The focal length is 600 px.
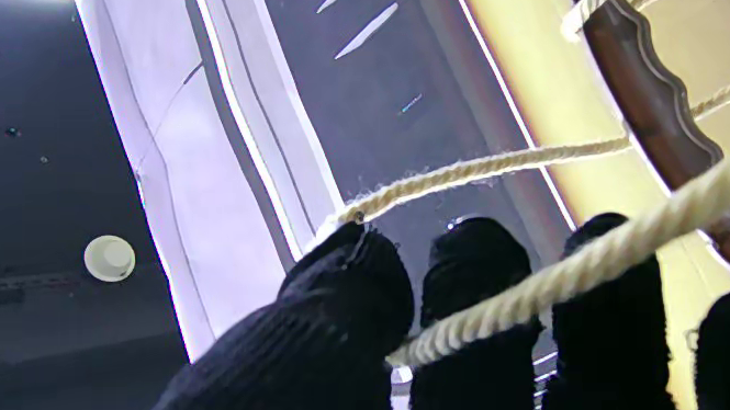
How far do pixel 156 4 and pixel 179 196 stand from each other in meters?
0.248

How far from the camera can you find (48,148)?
8.515 ft

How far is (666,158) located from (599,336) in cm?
8.5

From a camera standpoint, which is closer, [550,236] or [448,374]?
[448,374]

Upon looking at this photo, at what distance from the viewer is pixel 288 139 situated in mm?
640

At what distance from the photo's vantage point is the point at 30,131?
2577 mm

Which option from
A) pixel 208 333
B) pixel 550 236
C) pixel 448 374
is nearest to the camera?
pixel 448 374

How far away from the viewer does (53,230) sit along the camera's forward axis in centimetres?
242.3

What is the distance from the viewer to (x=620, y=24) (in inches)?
6.74

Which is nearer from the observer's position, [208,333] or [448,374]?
[448,374]

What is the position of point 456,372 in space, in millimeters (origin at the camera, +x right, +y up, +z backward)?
(16, -30, -105)

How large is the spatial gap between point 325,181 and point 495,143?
0.198 meters

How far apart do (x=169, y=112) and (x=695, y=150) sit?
73.3 cm

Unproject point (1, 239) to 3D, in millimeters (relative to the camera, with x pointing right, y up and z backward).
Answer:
(-1246, -123, -2303)

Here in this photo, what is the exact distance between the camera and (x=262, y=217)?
67.7 cm

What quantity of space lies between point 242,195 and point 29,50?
2.483 meters

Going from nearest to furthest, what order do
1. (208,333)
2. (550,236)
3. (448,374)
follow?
1. (448,374)
2. (550,236)
3. (208,333)

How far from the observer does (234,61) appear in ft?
2.299

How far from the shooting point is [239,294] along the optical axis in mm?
713

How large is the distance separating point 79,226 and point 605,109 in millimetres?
2439

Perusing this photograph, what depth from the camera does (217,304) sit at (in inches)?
29.30

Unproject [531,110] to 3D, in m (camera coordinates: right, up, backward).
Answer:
(0.128, 0.072, -0.446)
